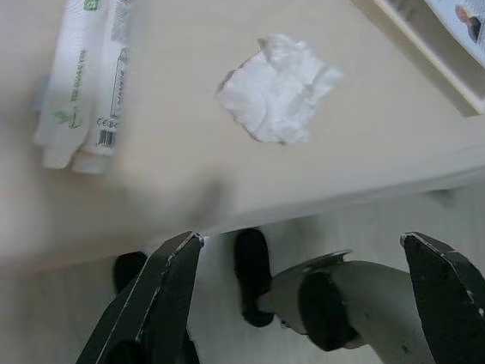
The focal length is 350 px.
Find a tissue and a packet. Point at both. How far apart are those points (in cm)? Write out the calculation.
Tissue: at (276, 88), depth ≈ 26.9 cm
Packet: at (87, 73), depth ≈ 18.9 cm
Gap across the image ≈ 10.4 cm
Depth gap = 26.9 − 18.9 = 8.0 cm
Distance = √(gap across the image² + depth gap²) = √(10.4² + 8.0²) = 13.1 cm
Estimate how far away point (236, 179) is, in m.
0.252
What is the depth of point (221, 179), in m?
0.245
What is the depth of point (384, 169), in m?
0.314
